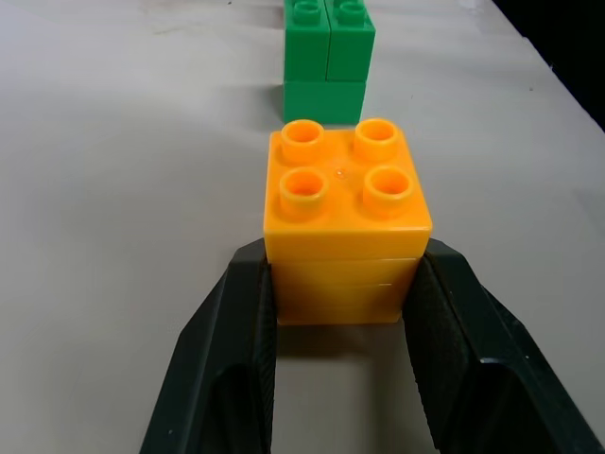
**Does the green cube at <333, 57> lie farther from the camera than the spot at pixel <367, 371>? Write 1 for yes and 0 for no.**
1

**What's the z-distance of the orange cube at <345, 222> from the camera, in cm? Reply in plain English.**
In this image, the depth of the orange cube at <345, 222> is roughly 7.2 cm.

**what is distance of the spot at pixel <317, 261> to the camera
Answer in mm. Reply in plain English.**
Measured from the camera, the spot at pixel <317, 261> is 77 mm away.

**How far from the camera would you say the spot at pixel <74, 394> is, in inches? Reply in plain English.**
From where the picture was taken, the spot at pixel <74, 394> is about 3.1 in away.

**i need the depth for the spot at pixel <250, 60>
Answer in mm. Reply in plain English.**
The depth of the spot at pixel <250, 60> is 179 mm.

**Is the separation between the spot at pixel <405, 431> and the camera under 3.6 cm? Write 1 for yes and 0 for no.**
0

